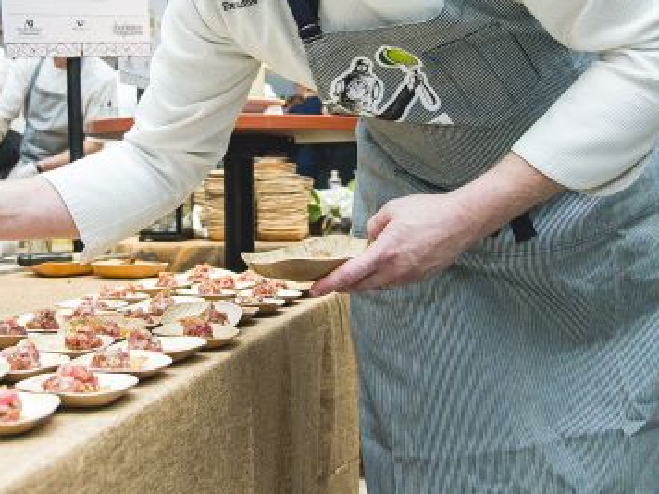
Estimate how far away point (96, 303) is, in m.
1.571
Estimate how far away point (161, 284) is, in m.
1.842
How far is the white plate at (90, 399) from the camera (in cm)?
97.3
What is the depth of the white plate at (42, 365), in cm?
110.4
